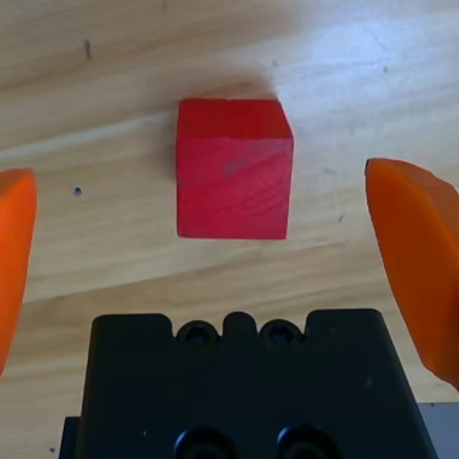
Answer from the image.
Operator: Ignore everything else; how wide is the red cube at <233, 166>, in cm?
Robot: Close to 4.0 cm.
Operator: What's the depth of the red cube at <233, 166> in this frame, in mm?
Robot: 191 mm or so.
